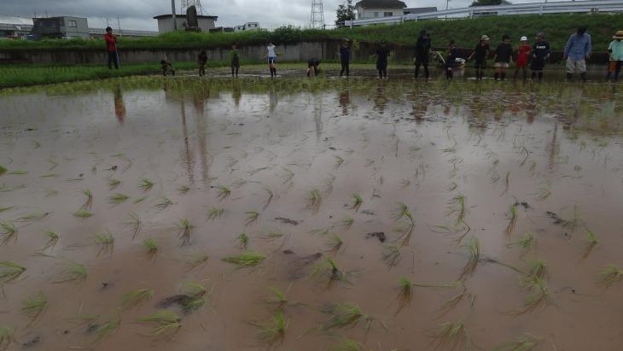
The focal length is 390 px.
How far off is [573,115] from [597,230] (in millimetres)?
4889

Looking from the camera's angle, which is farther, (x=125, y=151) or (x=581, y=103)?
(x=581, y=103)

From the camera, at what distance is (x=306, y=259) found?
2480 millimetres

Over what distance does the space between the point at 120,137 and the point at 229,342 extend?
15.4 ft

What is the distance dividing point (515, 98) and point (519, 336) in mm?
8266

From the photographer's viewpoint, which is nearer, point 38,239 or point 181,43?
point 38,239

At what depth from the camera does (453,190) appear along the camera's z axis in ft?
11.3

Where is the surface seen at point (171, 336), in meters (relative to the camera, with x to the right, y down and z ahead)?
(-0.66, 0.76, 1.84)

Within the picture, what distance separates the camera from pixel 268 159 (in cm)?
452

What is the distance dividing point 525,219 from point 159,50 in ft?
88.6

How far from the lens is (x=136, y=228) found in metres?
2.90

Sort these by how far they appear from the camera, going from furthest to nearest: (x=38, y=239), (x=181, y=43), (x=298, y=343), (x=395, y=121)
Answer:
(x=181, y=43), (x=395, y=121), (x=38, y=239), (x=298, y=343)

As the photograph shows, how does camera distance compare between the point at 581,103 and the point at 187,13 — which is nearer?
the point at 581,103

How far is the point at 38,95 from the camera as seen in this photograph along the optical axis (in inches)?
413

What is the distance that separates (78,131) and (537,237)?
6340mm

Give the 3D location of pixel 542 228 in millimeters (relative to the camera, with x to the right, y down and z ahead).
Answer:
(1641, 376, 2773)

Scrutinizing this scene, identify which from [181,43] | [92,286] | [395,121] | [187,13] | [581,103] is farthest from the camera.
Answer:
[187,13]

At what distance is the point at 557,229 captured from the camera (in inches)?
108

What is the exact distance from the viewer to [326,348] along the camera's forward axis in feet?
5.82

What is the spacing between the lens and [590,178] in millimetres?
3664

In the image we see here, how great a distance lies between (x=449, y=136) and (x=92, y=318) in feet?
15.5

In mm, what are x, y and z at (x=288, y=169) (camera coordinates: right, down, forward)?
(-249, -63, 4137)

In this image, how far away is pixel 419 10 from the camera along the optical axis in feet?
194
